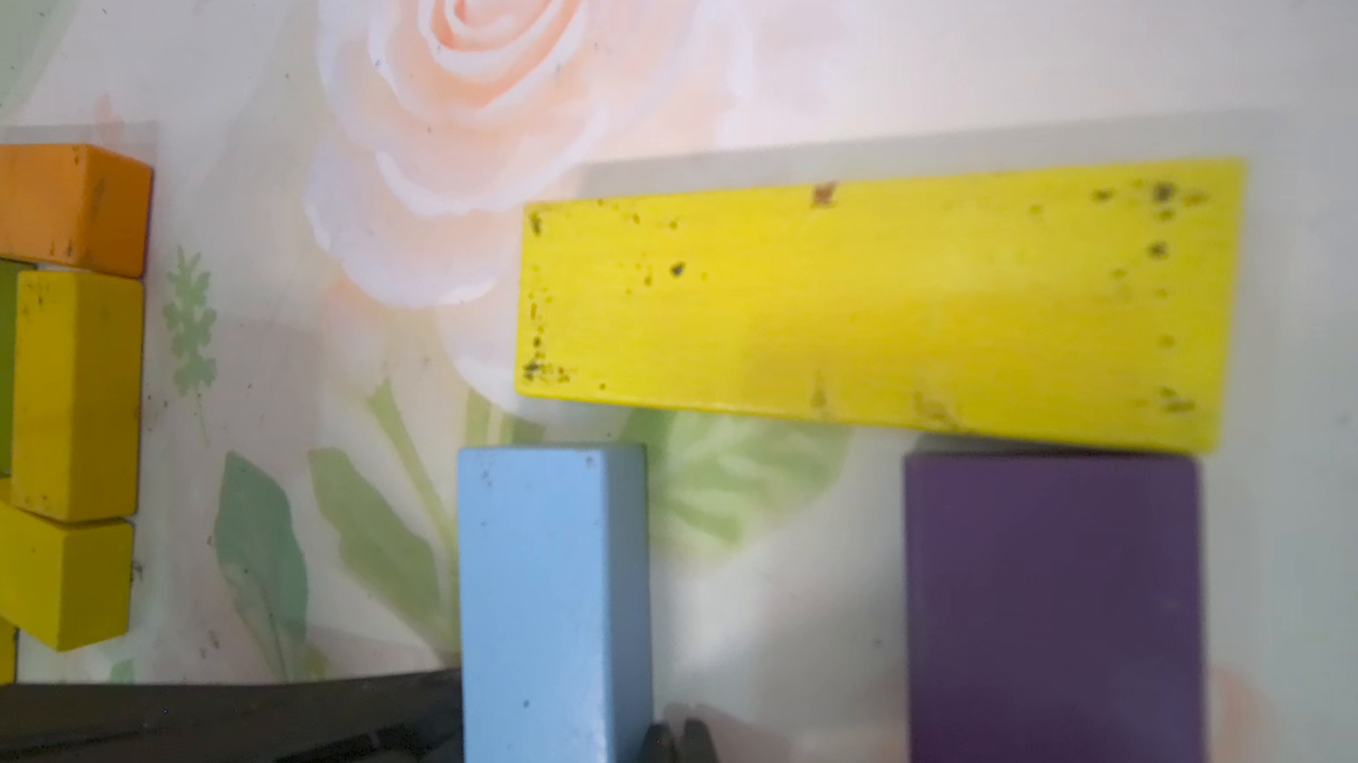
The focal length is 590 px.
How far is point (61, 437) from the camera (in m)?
0.147
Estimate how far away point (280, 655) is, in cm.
13.9
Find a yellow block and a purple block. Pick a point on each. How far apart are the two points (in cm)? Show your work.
Yellow block: at (876, 299), depth: about 7.2 cm
Purple block: at (1049, 660), depth: about 6.6 cm
Gap across the image: about 4.3 cm
Depth gap = 7.2 - 6.6 = 0.6 cm
Total distance = sqrt(gap across the image^2 + depth gap^2) = sqrt(4.3^2 + 0.6^2) = 4.3 cm
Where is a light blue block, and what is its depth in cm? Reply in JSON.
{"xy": [551, 642], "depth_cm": 9.1}
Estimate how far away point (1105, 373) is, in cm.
6.4
